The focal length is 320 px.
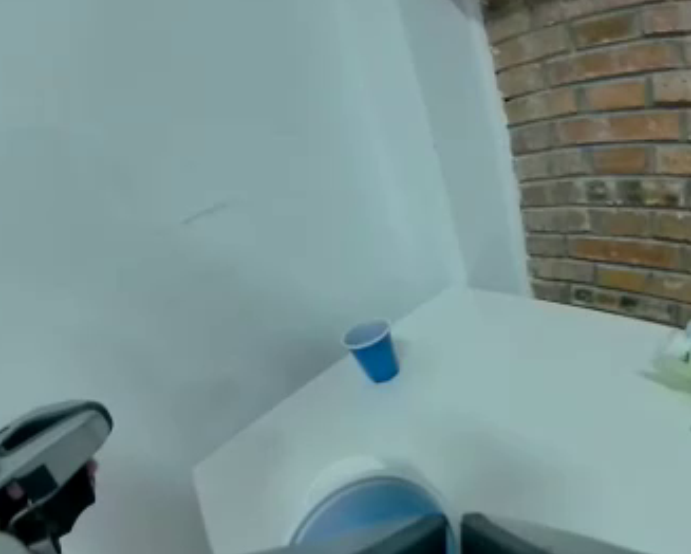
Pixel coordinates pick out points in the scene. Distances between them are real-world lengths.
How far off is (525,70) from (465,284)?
454 mm

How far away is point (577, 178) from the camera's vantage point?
0.518m

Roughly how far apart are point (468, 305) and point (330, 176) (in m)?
0.366

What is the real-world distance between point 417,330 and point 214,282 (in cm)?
36.0

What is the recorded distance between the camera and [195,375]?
55.7 cm

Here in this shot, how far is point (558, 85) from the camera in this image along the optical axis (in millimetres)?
488

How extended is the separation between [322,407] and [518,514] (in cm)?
32.7

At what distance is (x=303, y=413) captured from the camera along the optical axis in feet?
1.538

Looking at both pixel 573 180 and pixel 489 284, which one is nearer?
pixel 573 180

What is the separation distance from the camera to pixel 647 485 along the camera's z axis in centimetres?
14.4

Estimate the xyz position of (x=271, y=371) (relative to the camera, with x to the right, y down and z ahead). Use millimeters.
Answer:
(-148, 174, 618)

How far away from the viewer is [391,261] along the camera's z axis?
72.8cm

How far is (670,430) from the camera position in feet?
0.560

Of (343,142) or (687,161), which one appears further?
(343,142)

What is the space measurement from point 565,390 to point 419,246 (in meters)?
0.484

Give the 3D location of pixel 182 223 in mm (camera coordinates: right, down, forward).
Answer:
(-267, -93, 547)

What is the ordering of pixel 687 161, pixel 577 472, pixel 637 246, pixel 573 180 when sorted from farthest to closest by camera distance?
pixel 573 180 → pixel 637 246 → pixel 687 161 → pixel 577 472

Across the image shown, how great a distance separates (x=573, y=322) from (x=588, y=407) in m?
0.178

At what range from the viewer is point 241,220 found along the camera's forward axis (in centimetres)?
58.8

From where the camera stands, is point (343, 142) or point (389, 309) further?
point (389, 309)

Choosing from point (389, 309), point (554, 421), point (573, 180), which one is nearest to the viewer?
point (554, 421)

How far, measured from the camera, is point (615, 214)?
1.538 ft

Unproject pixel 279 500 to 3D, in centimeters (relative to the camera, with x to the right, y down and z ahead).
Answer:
(-9.3, 25.0, 32.7)
